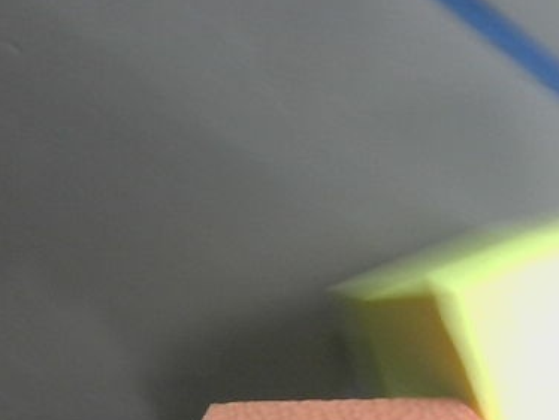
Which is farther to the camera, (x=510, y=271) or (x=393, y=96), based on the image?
(x=393, y=96)

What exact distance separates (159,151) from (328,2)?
72 mm

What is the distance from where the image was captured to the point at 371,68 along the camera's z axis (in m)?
0.227

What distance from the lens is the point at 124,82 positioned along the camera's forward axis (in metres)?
0.219

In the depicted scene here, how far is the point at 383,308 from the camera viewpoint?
0.188 metres

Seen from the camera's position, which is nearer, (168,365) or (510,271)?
(510,271)

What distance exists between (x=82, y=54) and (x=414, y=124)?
0.349ft

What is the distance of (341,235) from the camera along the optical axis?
0.224m

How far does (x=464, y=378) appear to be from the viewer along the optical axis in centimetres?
15.3

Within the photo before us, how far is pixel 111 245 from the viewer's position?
0.709 ft

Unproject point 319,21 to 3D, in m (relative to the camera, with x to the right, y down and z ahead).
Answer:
(0.013, -0.060, 0.226)

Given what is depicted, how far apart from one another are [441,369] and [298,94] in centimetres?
10.2

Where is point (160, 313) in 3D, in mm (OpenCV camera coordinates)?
(-37, 32, 216)

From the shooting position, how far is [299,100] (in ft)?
0.735

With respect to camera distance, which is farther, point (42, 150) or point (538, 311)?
point (42, 150)

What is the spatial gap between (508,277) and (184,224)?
104 mm

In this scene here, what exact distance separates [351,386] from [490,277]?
0.084m

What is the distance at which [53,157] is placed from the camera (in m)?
0.216

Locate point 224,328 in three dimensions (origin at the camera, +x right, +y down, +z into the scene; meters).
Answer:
(-0.017, 0.037, 0.218)

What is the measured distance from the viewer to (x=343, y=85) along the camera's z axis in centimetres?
22.6

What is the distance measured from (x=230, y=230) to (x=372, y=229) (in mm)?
46
